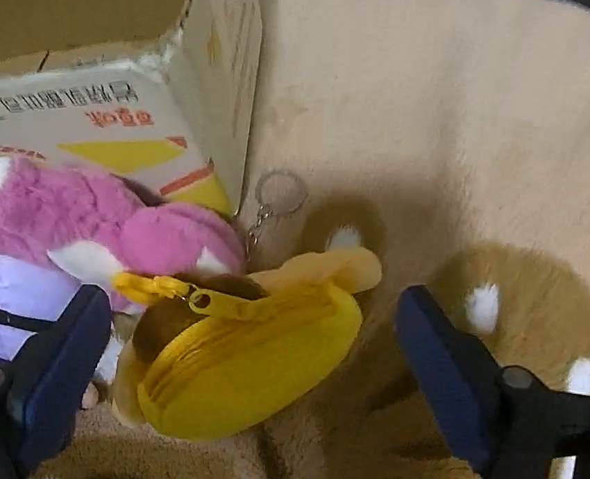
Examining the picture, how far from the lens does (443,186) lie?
0.208 metres

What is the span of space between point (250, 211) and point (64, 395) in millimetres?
148

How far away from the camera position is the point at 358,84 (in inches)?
9.36

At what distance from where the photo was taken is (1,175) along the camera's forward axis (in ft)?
0.385

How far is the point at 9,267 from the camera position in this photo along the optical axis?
0.525 feet

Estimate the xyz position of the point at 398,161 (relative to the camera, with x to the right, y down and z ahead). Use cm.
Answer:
(5.4, -4.0, 21.7)

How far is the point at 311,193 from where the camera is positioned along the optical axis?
215mm

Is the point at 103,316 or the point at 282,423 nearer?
the point at 103,316

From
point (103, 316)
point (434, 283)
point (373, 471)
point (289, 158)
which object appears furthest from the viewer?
point (289, 158)

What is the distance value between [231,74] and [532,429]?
173 mm

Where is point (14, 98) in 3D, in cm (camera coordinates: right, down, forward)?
(-10.0, -4.7, 12.3)

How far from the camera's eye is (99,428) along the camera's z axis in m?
0.180

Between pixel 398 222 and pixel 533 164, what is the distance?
86 mm

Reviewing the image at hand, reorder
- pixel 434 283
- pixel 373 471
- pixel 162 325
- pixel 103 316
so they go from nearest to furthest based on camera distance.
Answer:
pixel 103 316
pixel 162 325
pixel 373 471
pixel 434 283

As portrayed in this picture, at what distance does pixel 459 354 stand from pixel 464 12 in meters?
0.268

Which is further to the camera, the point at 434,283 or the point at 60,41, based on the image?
the point at 60,41

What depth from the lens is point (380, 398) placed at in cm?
17.7

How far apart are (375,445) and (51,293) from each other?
153mm

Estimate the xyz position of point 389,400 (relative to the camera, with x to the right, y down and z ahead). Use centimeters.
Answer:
(4.2, 7.1, 17.6)

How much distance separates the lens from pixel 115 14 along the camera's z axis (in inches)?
9.56

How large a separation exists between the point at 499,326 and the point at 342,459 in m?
0.090

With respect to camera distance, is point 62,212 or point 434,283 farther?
point 434,283

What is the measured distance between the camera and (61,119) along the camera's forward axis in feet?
0.446
